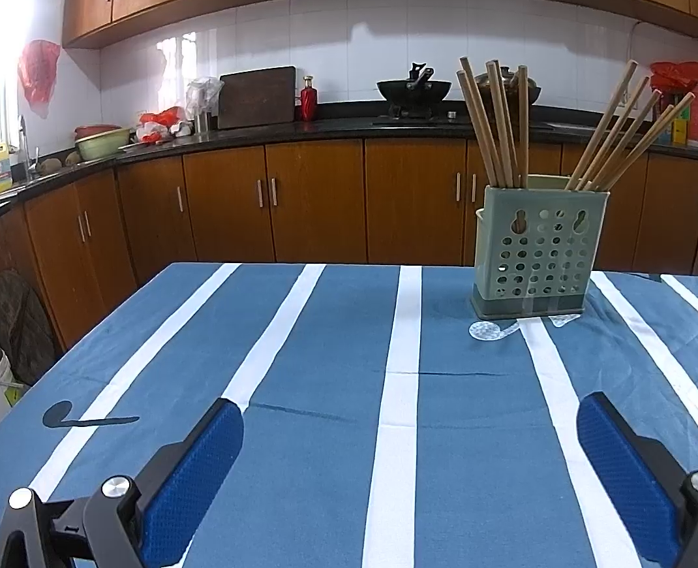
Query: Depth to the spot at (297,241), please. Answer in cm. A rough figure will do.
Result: 162 cm
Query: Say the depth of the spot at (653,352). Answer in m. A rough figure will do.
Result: 0.32 m
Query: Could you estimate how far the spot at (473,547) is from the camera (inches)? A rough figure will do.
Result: 7 in
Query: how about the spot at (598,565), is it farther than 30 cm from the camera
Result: no
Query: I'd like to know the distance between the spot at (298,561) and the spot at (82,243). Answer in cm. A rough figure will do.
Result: 166 cm
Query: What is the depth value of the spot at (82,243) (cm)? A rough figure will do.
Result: 140 cm
